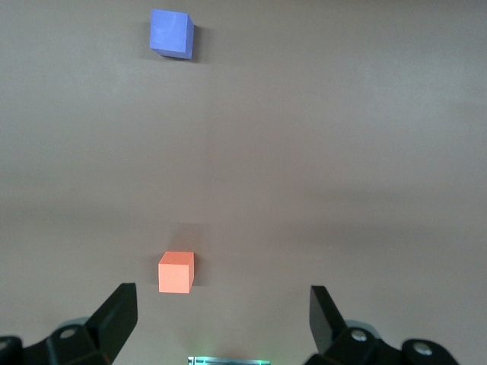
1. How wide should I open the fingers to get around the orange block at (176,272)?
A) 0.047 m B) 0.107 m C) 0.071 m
C)
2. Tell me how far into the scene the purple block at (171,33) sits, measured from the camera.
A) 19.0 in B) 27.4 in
A)
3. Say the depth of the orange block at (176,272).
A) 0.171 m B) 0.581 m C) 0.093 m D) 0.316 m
B)
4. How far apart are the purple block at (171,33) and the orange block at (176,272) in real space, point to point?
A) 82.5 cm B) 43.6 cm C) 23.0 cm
B)
